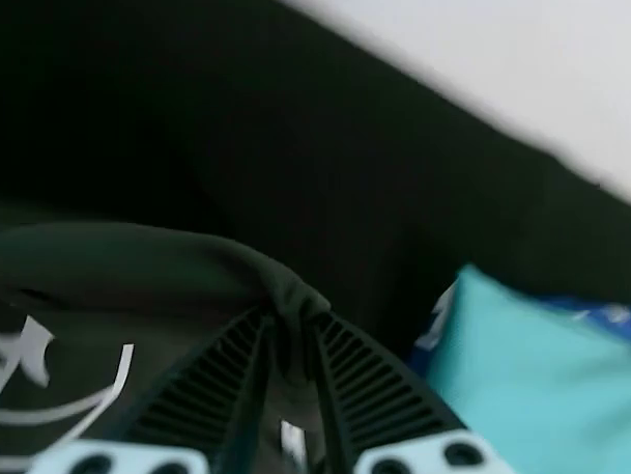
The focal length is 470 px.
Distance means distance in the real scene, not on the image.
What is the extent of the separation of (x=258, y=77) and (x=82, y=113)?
0.11m

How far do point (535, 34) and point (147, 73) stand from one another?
25.8 cm

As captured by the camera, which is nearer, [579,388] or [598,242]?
[579,388]

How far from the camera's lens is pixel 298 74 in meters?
0.31

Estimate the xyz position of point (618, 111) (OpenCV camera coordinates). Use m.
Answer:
(0.218, -0.090, 0.331)

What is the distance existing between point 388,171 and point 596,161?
0.539 ft

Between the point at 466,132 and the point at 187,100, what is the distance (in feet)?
0.62

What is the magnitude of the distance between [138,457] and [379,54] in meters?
0.31

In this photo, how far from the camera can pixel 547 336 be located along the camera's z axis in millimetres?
240

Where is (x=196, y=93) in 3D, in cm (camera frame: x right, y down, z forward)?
(-7.4, -8.9, 29.3)

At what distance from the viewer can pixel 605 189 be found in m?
0.34

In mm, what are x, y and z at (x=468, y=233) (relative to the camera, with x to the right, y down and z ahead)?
(101, -2, 305)

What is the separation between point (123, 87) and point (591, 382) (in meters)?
0.31

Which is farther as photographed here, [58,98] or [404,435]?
[58,98]

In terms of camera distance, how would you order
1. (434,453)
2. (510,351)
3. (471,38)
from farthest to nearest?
(471,38), (510,351), (434,453)

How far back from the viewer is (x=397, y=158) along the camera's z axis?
0.31 m

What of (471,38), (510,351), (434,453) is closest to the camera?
(434,453)

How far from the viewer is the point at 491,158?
324mm

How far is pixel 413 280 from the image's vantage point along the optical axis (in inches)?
11.46

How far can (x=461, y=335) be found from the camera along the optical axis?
0.756ft

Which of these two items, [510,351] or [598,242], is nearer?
[510,351]

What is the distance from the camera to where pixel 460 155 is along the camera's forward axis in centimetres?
31.9

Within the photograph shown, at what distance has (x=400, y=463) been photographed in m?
0.07
